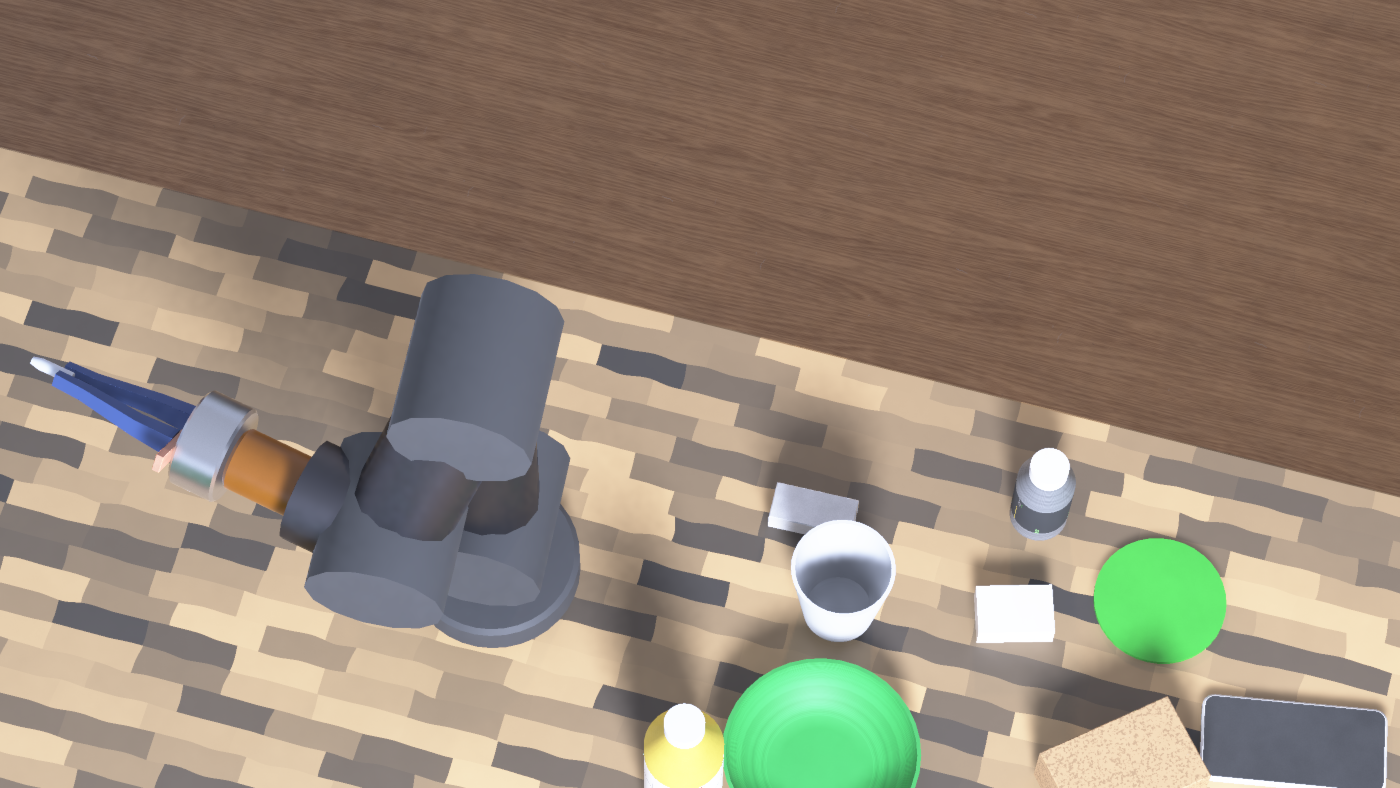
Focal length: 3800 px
Input: I'm checking: the block at (1014, 613) further than 5.4 metres from the camera? Answer yes or no.
Output: no
Input: Depth of the box at (808, 508) from the viewer? Roughly is fine.
Output: The box at (808, 508) sits about 3.0 metres away.
Input: Measure how much further back the spot at (1178, 427) is relative to the spot at (474, 320). Roughly is fine.
Output: My estimate is 1.1 metres.
Input: Range to the coaster at (1159, 601)? Roughly is fine.
Output: Close to 3.0 metres.
Input: Out of the spot at (589, 559) and the spot at (1161, 429), which is closer in?
Output: the spot at (589, 559)
Input: distance from camera to the bottle at (683, 750)? Roughly is fine.
Output: 2.8 metres from the camera.
Input: Camera distance of the spot at (57, 497)? Roughly is fine.
Output: It's roughly 3.0 metres from the lens.
